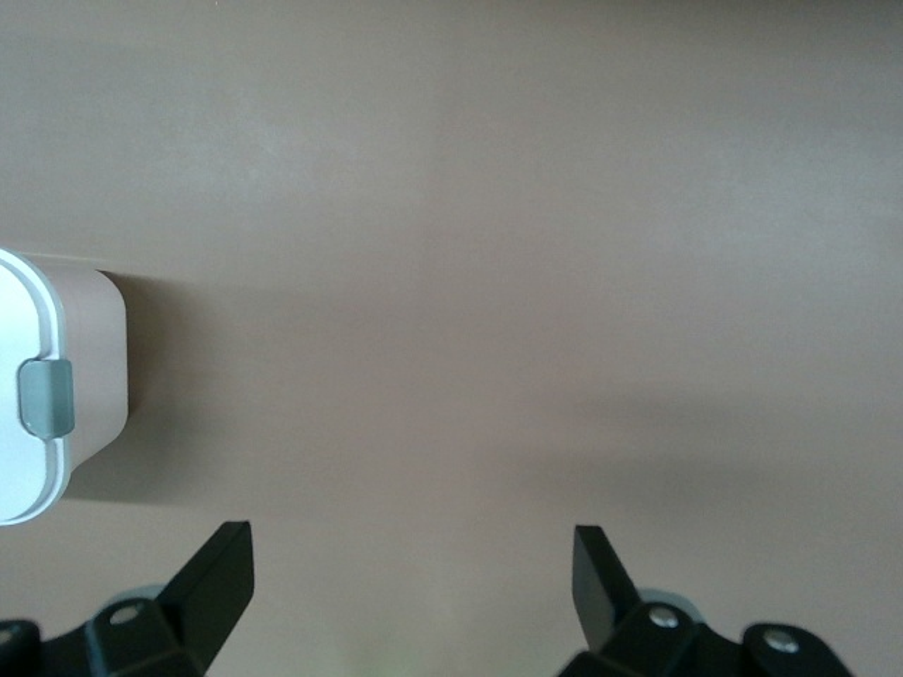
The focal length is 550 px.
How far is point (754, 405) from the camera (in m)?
0.596
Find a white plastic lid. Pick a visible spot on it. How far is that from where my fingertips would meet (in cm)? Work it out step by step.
Where the fingertips would meet: at (419, 539), depth ≈ 16.4 cm
White plastic lid: at (35, 370), depth ≈ 43.0 cm
Ahead = object depth − fingertip depth = 43.0 − 16.4 = 26.6 cm
Right of the fingertips ≈ -32.3 cm
Down from the fingertips ≈ -3.6 cm
Total distance = √(ahead² + right² + down²) = √(26.6² + (-32.3)² + (-3.6)²) = 42.0 cm
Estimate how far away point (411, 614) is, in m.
0.641
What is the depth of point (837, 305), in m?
0.576
